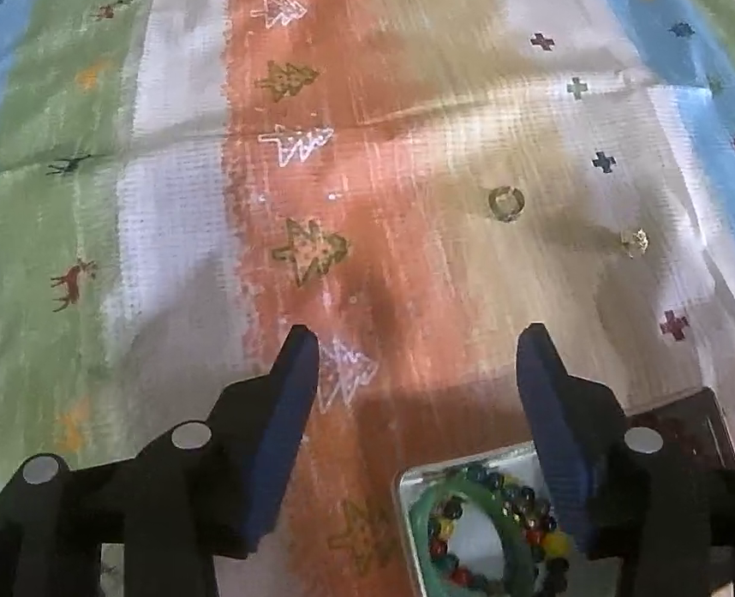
Which is nearer in depth, pixel column 118, row 32 or pixel column 157, row 344? Use a full sentence.

Of pixel column 118, row 32 and pixel column 157, row 344, the lower depth value goes to pixel column 157, row 344.

From where the camera sits, does pixel column 726, row 100 lie nearer than pixel column 16, row 359?

No.

Which of pixel column 254, row 560 and pixel column 695, row 386 is at the greater distance from the camera? Use a full sentence.

Of the two, pixel column 254, row 560 and pixel column 695, row 386, the farther is pixel column 695, row 386.

What is the Euclidean distance between pixel column 695, row 386 and pixel column 16, row 359? Round it. Use a full sentence.

The direct distance between pixel column 695, row 386 and pixel column 16, row 359 works out to 15 inches.

How far away from the viewer does pixel column 86, row 147 sit? Round it. Use a full sentence.

As far as I can tell, pixel column 86, row 147 is 12 inches from the camera.

Pixel column 726, row 100 and pixel column 86, row 147: distance? Round it. Use a full sentence.

The 3D distance between pixel column 726, row 100 and pixel column 86, row 147 comes to 19 inches.

